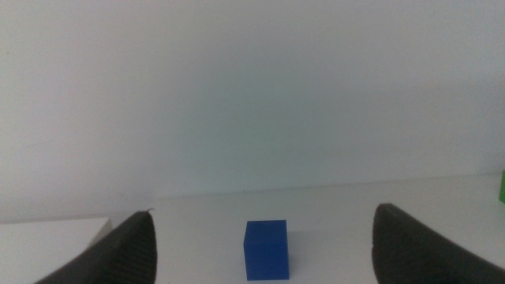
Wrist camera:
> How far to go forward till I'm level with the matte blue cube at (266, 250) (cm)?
24.1 centimetres
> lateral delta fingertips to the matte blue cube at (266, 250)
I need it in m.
0.013 metres right
